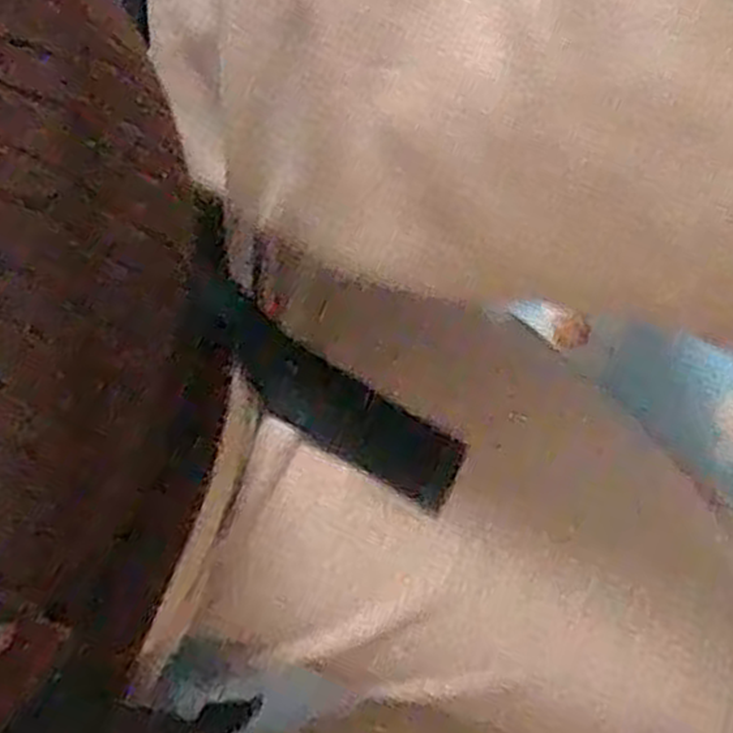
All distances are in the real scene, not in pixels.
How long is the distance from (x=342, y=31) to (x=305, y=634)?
0.280 metres

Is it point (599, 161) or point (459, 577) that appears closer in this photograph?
point (599, 161)

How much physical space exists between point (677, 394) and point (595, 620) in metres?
0.170

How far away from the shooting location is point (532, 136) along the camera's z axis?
0.260 metres

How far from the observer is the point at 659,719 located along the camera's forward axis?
43.7cm

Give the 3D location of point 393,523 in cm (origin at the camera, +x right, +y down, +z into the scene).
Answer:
(1.4, 6.7, 42.1)

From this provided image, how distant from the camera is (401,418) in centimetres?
42.3

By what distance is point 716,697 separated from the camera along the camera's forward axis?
0.427 metres

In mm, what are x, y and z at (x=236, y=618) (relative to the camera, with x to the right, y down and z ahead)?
(-55, 108, 443)

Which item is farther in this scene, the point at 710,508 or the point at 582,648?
the point at 710,508

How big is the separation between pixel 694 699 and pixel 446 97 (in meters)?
0.311

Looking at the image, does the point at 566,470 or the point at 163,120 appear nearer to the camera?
the point at 163,120

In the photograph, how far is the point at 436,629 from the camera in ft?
1.411

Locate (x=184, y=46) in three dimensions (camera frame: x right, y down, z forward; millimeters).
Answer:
(-66, -116, 316)

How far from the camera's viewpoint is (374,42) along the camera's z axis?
0.271 m

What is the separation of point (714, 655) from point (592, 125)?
0.288 meters

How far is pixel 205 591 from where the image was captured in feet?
1.443

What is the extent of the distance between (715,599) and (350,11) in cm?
33.1

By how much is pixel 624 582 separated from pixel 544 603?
0.136 feet

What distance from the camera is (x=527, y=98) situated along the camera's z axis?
25.5 cm

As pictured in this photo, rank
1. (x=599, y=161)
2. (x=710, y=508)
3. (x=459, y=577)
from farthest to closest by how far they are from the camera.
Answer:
(x=710, y=508) > (x=459, y=577) > (x=599, y=161)

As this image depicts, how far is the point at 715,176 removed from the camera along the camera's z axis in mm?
244

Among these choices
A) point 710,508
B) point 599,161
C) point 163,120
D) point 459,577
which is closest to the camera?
point 599,161
